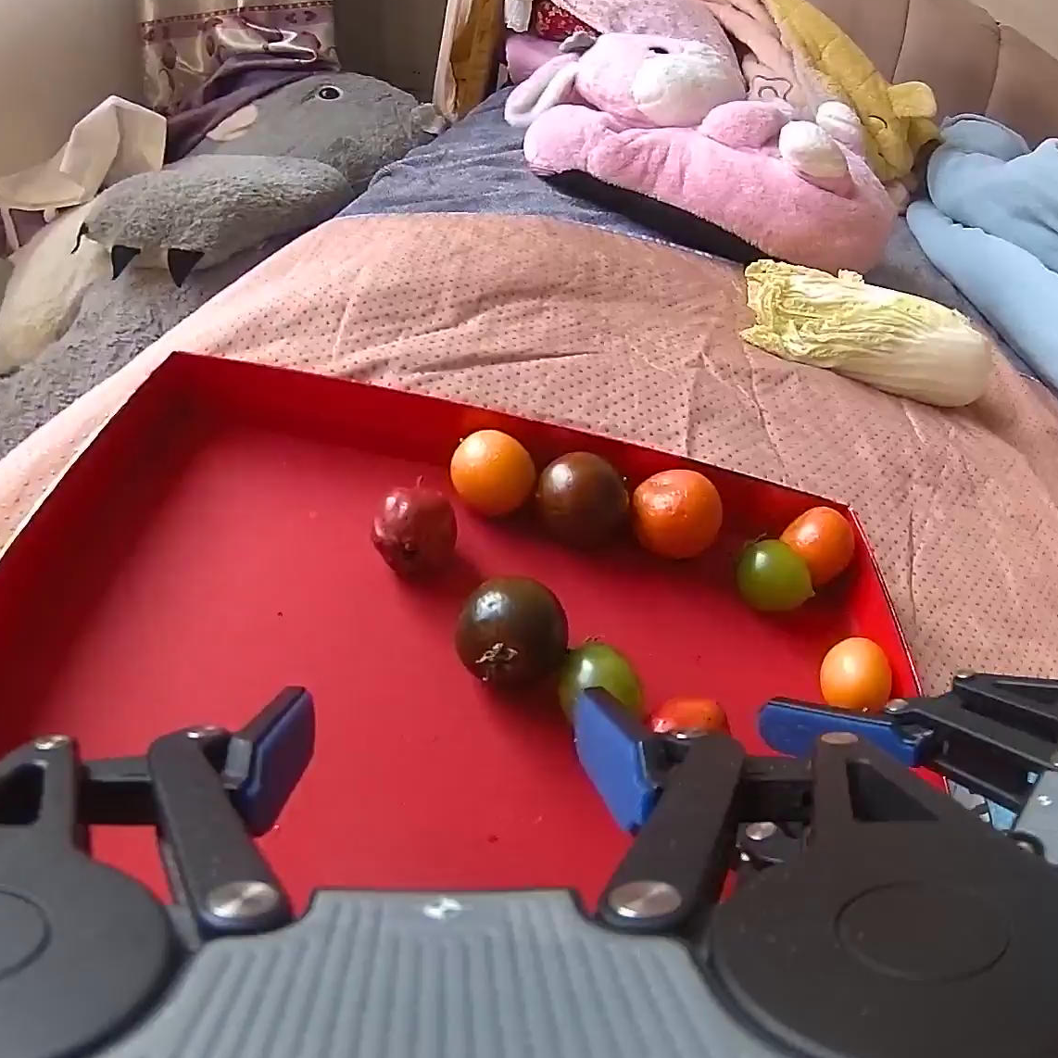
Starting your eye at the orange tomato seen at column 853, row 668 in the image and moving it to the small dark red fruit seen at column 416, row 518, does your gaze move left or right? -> Left
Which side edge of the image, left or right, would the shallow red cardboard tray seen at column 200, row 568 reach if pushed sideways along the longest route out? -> Right
